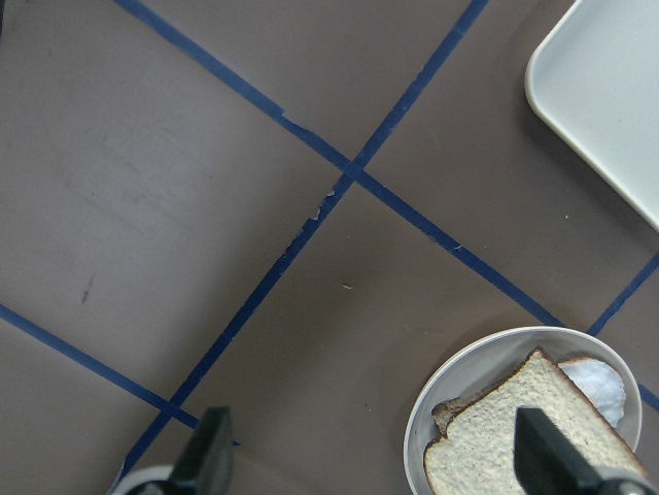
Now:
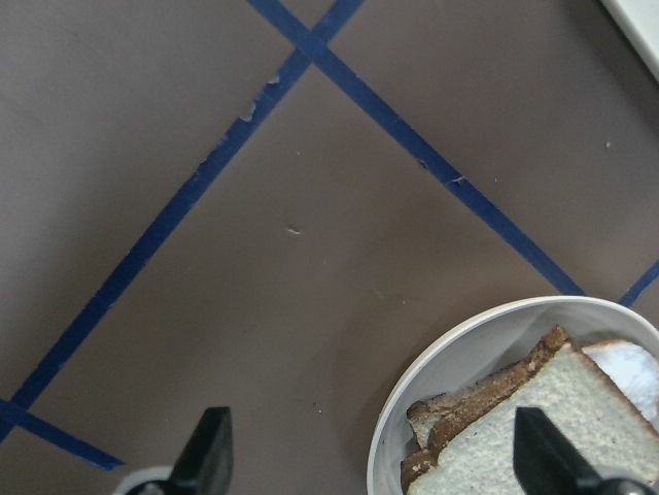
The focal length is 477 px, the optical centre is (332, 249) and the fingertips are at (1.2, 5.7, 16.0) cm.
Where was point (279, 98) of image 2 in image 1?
[334, 204]
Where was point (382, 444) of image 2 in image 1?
[414, 434]
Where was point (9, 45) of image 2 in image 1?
[173, 186]
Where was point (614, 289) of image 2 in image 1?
[584, 320]
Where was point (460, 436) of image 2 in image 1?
[463, 415]
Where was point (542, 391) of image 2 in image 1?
[523, 387]
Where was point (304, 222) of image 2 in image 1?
[354, 280]
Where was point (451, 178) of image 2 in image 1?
[453, 247]
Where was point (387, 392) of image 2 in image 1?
[416, 396]
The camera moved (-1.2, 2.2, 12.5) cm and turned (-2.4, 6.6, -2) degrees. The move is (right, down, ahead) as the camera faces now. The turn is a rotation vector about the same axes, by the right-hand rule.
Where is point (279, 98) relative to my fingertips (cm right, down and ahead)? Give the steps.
Same point in image 1: (334, 204)
Lens distortion: small
With the camera's turn undone = (334, 204) rotated by (2.4, -6.6, 2) degrees = (281, 183)
Shift in y = 183 - 98 = 85 px
Pixels from centre = 183 - 249 = -66 px
Depth = (focal length * move down - pixels from centre * move ahead) / shift = (477 * 2.2 - (-66) * 12.5) / 85 = (1049.4 - (-825)) / 85 = 1874.4 / 85 = 22.1 cm
Right of the camera = (x - centre x) * depth / focal length = (279 - 332) * 22.1 / 477 = -2.5 cm
Down from the camera = (y - centre y) * depth / focal length = (98 - 249) * 22.1 / 477 = -7.0 cm
From the fingertips = (right, down, depth) - fingertips = (-2.5, -7.0, 22.1) - (1.2, 5.7, 16.0) = (-3.7, -12.7, 6.1) cm
Between the fingers? no
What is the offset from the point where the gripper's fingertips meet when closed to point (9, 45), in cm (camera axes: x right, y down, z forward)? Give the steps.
Same point in image 1: (173, 186)
Lens distortion: small
With the camera's turn undone = (173, 186) rotated by (2.4, -6.6, 2) degrees = (111, 155)
Shift in y = 155 - 45 = 110 px
Pixels from centre = 155 - 249 = -94 px
Depth = (focal length * move down - pixels from centre * move ahead) / shift = (477 * 2.2 - (-94) * 12.5) / 110 = (1049.4 - (-1175)) / 110 = 2224.4 / 110 = 20.2 cm
Right of the camera = (x - centre x) * depth / focal length = (9 - 332) * 20.2 / 477 = -13.7 cm
Down from the camera = (y - centre y) * depth / focal length = (45 - 249) * 20.2 / 477 = -8.6 cm
From the fingertips = (right, down, depth) - fingertips = (-13.7, -8.6, 20.2) - (1.2, 5.7, 16.0) = (-14.9, -14.3, 4.2) cm
Between the fingers? no
